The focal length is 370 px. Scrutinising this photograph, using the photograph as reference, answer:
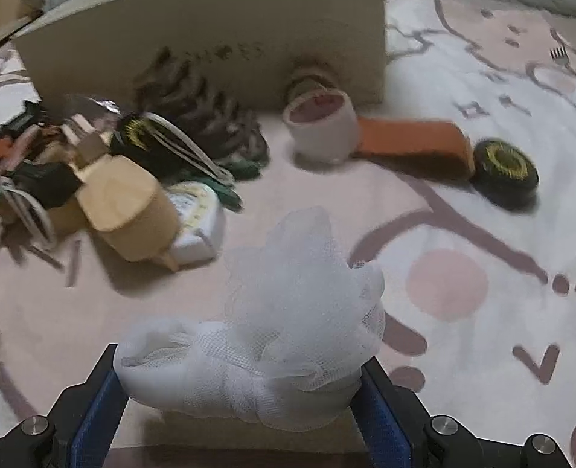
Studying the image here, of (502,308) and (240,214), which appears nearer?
(502,308)

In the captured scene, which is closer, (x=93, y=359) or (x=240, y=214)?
(x=93, y=359)

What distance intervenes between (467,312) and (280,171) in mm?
134

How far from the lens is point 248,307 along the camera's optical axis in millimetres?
90

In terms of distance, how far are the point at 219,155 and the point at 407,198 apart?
11.1 cm

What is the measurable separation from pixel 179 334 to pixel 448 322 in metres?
0.112

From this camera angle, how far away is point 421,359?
0.137 meters

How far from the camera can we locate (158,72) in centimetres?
19.1

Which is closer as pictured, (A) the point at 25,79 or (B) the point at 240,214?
(B) the point at 240,214

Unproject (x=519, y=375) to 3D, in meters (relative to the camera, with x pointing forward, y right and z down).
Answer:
(0.126, 0.099, 0.056)

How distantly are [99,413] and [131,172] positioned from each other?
138 mm

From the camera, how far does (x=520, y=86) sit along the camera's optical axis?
30.7 cm

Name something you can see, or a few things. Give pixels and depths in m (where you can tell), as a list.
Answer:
- white mesh bath puff (285, 323)
- black round tin (505, 163): 0.200 m
- tape roll (321, 124): 0.208 m

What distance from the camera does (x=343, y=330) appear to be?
0.289 ft

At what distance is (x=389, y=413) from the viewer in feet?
0.263

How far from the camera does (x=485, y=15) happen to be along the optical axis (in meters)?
0.442

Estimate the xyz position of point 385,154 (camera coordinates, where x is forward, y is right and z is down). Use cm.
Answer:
(21.9, 6.0, -4.8)

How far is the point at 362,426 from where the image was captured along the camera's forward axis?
94mm
